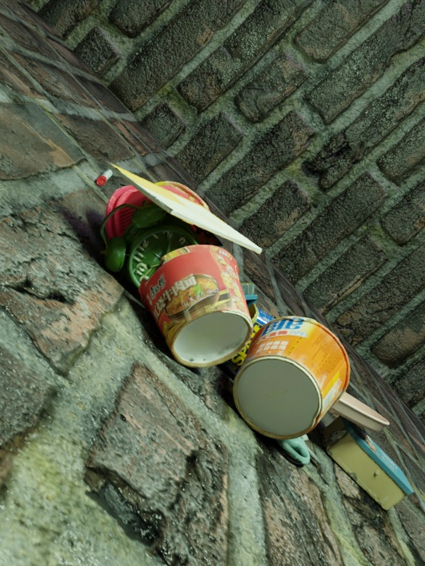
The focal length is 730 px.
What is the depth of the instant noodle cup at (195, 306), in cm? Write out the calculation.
Edges: (169, 252), (229, 359)
Real size ≈ 16.0 cm
Apparent size = √((229 - 169)² + (359 - 252)²) = 123 px
Depth = focal length × real size / apparent size = 730 × 16.0 / 123 = 95.0 cm
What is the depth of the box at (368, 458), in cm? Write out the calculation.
Edges: (329, 424), (401, 499)
Real size ≈ 18.1 cm
Apparent size = √((401 - 329)² + (499 - 424)²) = 104 px
Depth = focal length × real size / apparent size = 730 × 18.1 / 104 = 127.0 cm
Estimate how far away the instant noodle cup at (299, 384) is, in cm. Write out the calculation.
Edges: (327, 328), (249, 426)
Real size ≈ 16.8 cm
Apparent size = √((327 - 249)² + (426 - 328)²) = 125 px
Depth = focal length × real size / apparent size = 730 × 16.8 / 125 = 98.1 cm
